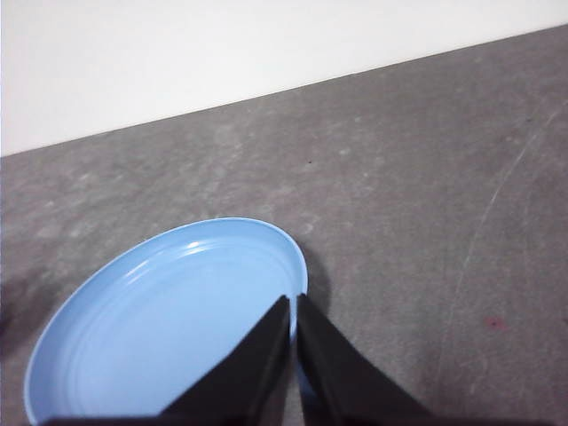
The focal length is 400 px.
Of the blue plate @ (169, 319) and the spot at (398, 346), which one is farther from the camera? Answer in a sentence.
I'd go with the blue plate @ (169, 319).
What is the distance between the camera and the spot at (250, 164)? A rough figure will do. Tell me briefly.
Around 498 mm.
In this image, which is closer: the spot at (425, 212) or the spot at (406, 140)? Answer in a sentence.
Pretty sure it's the spot at (425, 212).
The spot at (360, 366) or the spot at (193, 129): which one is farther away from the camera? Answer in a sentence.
It would be the spot at (193, 129).
